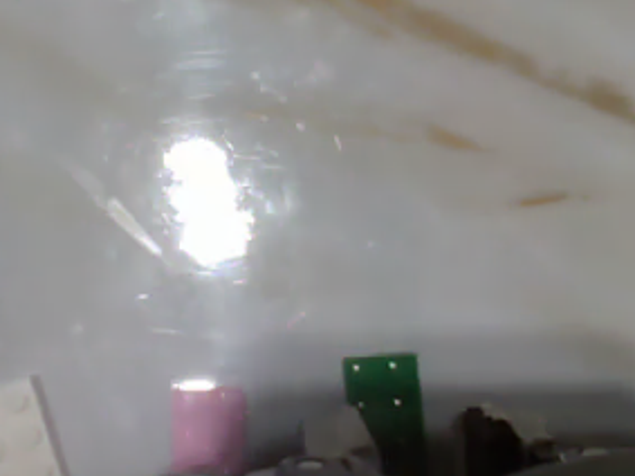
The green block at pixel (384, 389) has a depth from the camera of 226 mm.
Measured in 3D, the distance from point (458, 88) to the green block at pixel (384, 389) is 71 mm.
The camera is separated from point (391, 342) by 231 mm.
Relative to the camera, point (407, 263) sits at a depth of 233 mm.
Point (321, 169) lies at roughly 233 mm from the camera.
